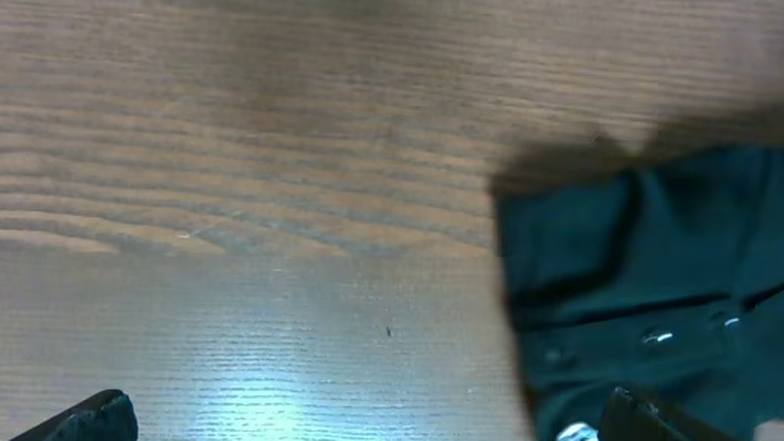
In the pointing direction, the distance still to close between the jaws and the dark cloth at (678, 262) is 0.181 metres.
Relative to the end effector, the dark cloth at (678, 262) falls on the right.
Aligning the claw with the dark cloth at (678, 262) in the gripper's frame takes 0.180 metres right and 0.066 metres down.
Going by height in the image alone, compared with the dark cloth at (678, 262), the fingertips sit lower.
